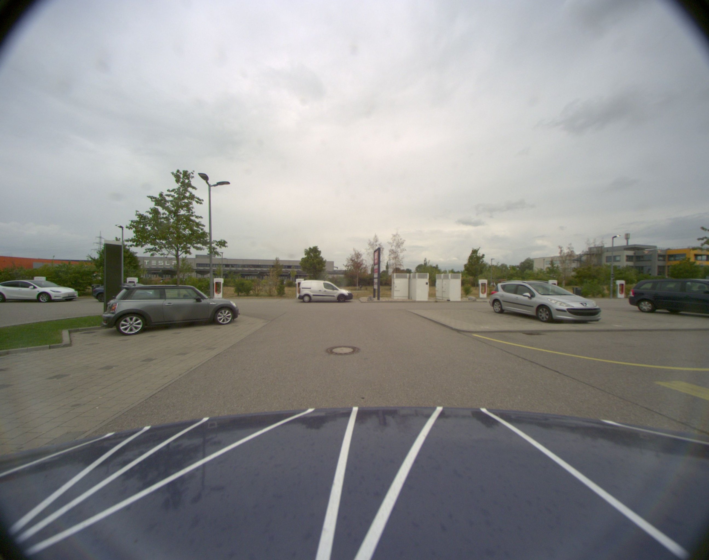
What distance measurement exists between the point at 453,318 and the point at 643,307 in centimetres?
984

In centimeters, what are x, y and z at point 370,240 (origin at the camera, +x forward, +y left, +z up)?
(4159, -243, 712)

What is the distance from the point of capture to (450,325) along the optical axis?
8843 millimetres

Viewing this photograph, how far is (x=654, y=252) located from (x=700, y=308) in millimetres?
106594

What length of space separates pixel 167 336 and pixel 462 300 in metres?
21.2

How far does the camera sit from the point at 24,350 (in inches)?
225

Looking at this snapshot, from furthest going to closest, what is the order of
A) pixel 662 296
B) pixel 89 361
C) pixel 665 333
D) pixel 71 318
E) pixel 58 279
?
1. pixel 58 279
2. pixel 662 296
3. pixel 71 318
4. pixel 665 333
5. pixel 89 361

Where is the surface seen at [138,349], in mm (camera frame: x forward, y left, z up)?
(6235, 5443, -1656)

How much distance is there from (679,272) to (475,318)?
56913 millimetres

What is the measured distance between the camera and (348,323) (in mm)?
9414

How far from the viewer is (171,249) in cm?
1062

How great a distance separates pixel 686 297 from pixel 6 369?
21.7 m

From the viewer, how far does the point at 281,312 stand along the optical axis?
13428 millimetres

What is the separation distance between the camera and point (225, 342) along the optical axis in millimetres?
6970

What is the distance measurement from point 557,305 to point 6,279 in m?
40.6

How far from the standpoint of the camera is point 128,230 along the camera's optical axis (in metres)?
9.73

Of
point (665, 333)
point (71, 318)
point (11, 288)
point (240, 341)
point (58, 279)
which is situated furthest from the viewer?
point (58, 279)

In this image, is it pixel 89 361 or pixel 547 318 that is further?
pixel 547 318

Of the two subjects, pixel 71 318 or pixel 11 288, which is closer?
pixel 71 318

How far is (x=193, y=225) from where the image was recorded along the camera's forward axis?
35.2 feet

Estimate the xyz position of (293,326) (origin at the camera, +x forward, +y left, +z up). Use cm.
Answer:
(909, 228, -159)

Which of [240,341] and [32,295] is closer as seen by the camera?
[240,341]

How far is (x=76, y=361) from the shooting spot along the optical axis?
5279 mm
